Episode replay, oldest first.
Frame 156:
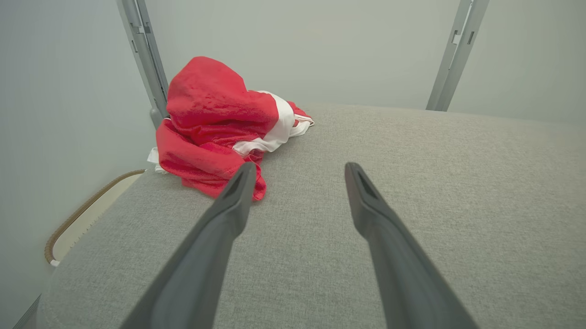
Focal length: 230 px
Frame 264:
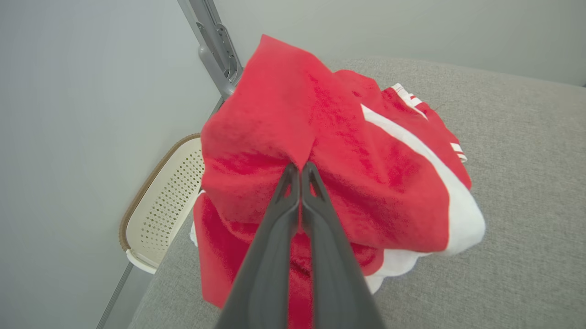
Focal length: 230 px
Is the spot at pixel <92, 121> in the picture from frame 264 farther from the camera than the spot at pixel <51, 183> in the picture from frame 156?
no
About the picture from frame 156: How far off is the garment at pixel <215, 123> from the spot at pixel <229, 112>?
2.9 centimeters
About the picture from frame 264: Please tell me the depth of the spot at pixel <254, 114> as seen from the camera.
12.2 centimeters
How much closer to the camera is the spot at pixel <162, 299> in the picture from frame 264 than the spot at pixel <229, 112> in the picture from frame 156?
5.8 centimeters
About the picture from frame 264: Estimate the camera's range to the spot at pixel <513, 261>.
16.0 centimeters
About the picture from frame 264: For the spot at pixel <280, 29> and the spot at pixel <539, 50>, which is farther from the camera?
the spot at pixel <280, 29>
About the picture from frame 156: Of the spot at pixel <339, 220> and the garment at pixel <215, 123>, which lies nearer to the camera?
the spot at pixel <339, 220>
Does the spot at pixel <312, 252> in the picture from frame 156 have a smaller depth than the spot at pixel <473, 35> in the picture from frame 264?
yes
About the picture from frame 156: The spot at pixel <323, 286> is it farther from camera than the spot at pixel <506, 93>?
no
